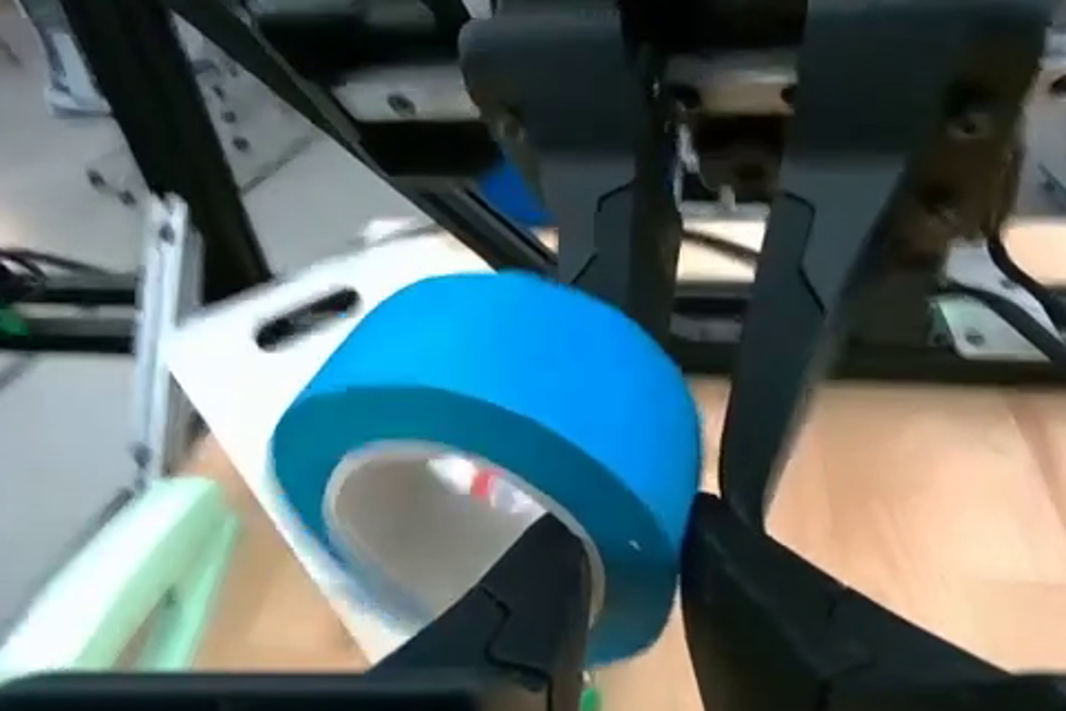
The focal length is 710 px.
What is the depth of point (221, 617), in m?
0.294
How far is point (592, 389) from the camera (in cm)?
8.8
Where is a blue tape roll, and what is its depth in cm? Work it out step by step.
Location: (497, 372)
Endpoints: (286, 415), (693, 496)
Span in pixels = √((693 − 286)² + (496 − 415)²) = 415 px
Physical span ≈ 5.4 cm
Depth = focal length × physical span / span in pixels = 710 × 5.4 / 415 = 9.2 cm
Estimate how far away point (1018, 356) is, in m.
0.347
